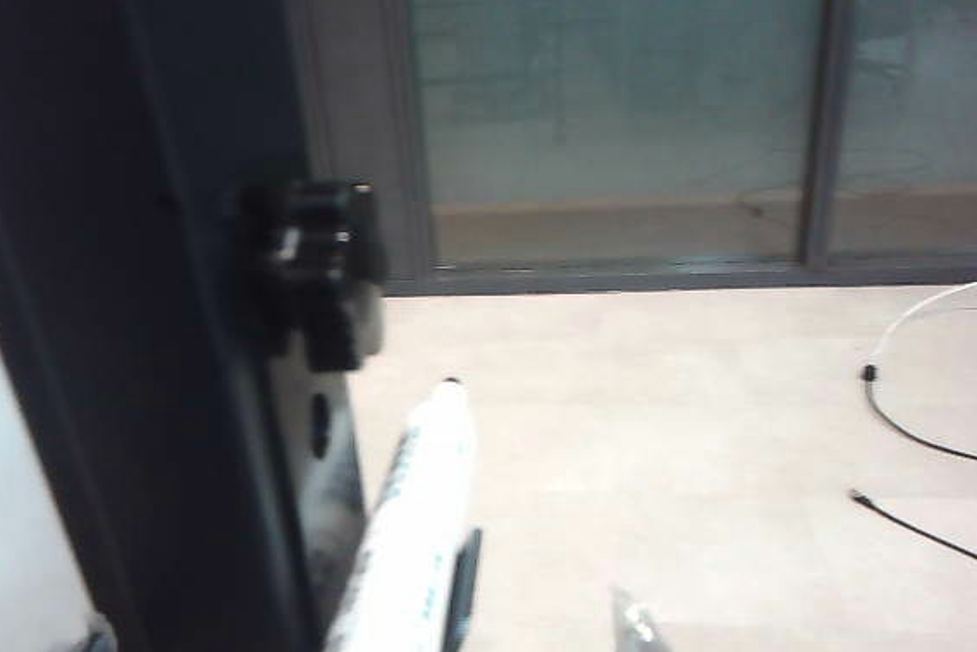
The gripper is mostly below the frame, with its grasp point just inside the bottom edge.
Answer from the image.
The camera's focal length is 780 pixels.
How far left or right of the fingertips is the slim white-barrelled pen seen at 405,582? Give it in mm. Roughly is fine. right 4
How far must you still advance to be level with the small black knob seen at 313,260? Give it in mm. Roughly is fine. Number only. 14
In the image from the wrist camera, what shift lines the gripper up on the small black knob seen at 313,260? Give it in mm. Roughly is fine. left 5, up 44
Tell me how to nudge the arm so it's aiming right at the dark vertical frame post seen at 135,355. Give it in mm. Roughly is fine. left 22, up 38
Estimate how much forward motion is left before the fingertips draw even with the slim white-barrelled pen seen at 405,582. Give it in mm. Roughly is fine. Number only. 13
